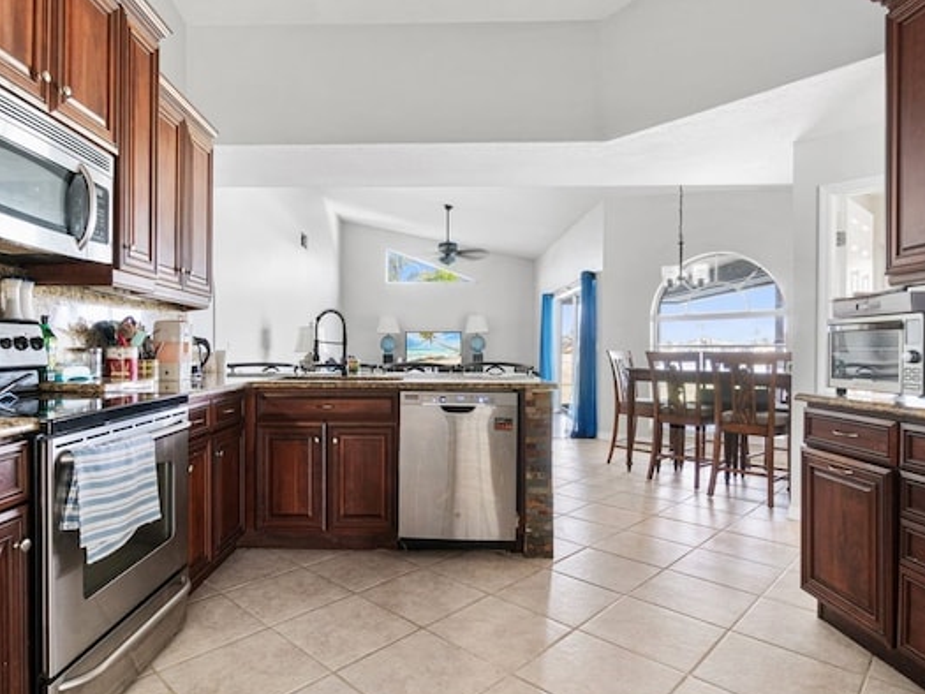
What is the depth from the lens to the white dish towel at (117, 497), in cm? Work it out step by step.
Edges: (104, 436), (104, 559)
Physical span across the line of sight ≈ 33.1 cm
Span in the image = 559 − 436 = 123 px
Focal length ≈ 540 px
Distance from the camera = focal length × physical span / span in the image = 540 × 33.1 / 123 = 145.3 cm
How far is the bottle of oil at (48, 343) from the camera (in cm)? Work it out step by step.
Edges: (46, 315), (54, 379)
Physical span across the line of sight ≈ 25.4 cm
Span in the image = √((54 − 46)² + (379 − 315)²) = 64 px
Distance from the camera = focal length × physical span / span in the image = 540 × 25.4 / 64 = 214.3 cm
